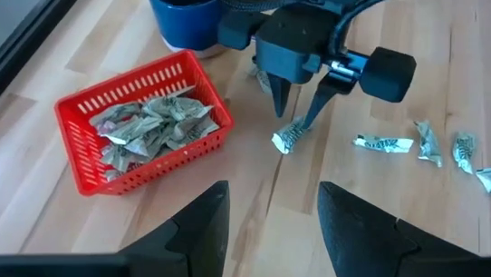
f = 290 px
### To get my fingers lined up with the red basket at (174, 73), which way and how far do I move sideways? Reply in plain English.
For the red basket: 9.5cm left.

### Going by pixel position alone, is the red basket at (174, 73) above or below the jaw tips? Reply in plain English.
In the image, the red basket at (174, 73) is above the jaw tips.

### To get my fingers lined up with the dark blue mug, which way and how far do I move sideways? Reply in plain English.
For the dark blue mug: 7.6cm left.

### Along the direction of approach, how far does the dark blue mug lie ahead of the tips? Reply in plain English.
Roughly 24.8cm.

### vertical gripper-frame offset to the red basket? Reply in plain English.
Roughly 1.6cm up.

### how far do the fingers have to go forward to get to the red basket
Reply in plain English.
24.6cm more.

